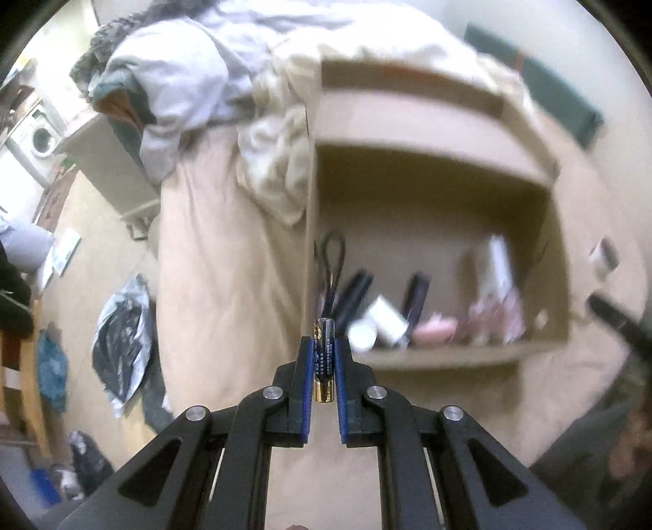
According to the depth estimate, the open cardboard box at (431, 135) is 24 centimetres from the camera.
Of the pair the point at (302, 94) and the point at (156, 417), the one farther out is the point at (156, 417).
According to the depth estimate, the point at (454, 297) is 28 centimetres from the camera.
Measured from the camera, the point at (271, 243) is 32 centimetres away.
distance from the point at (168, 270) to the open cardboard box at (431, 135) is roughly 38 centimetres
